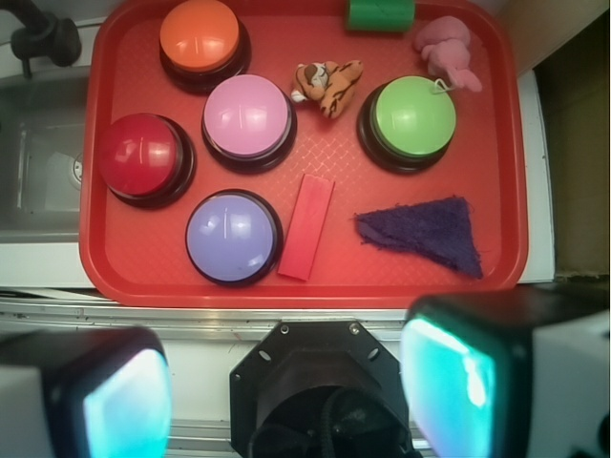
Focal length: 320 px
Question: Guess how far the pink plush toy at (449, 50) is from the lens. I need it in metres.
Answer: About 0.267 metres

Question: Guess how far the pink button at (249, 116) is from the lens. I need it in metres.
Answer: About 0.270 metres

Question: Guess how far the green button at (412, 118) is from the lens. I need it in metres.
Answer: About 0.262 metres

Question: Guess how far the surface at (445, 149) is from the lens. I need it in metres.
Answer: About 0.276 metres

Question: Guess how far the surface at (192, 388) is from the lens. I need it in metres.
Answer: About 0.294 metres

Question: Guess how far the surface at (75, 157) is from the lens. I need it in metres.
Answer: About 0.308 metres

